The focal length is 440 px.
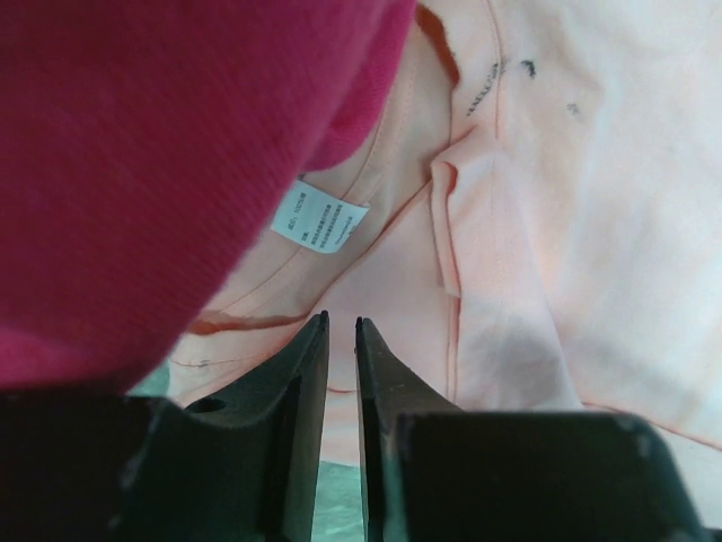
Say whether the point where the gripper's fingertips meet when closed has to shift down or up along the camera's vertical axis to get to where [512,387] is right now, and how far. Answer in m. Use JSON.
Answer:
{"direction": "down", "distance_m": 0.054}

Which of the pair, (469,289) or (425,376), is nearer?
(469,289)

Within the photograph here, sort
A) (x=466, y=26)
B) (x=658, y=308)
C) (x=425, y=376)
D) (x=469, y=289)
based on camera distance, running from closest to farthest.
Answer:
1. (x=466, y=26)
2. (x=469, y=289)
3. (x=425, y=376)
4. (x=658, y=308)

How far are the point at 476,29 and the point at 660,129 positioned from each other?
0.113 metres

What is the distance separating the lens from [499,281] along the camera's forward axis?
23.4cm

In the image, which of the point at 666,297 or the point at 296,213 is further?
the point at 666,297

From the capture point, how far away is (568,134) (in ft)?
0.668

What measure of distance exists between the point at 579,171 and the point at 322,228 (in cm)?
13.0

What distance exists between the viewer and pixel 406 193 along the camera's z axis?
198 millimetres

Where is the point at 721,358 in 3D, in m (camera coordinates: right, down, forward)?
(0.263, 0.062, 0.318)

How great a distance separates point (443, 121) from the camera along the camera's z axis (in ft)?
0.612

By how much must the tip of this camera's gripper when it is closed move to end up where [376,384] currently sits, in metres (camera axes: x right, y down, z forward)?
(0.009, 0.004, -0.061)

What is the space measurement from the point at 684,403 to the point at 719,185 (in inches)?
7.20

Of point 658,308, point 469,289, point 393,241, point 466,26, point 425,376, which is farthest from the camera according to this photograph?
point 658,308

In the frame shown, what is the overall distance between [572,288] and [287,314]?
0.527 ft

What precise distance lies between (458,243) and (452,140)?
0.164 feet

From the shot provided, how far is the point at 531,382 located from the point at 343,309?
142 millimetres

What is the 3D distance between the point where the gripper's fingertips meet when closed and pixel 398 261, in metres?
0.072

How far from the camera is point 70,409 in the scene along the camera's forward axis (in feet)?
0.112

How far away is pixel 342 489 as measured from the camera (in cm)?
28.6

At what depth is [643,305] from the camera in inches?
10.65

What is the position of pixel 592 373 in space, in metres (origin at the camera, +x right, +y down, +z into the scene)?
(0.154, 0.066, 0.289)

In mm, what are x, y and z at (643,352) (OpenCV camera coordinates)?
(190, 53, 292)

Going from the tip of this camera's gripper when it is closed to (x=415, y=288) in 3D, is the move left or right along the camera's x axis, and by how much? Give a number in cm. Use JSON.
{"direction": "right", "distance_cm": 3.4}

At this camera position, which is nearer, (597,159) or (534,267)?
(597,159)

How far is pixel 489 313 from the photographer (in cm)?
24.2

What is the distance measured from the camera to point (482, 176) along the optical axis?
202mm
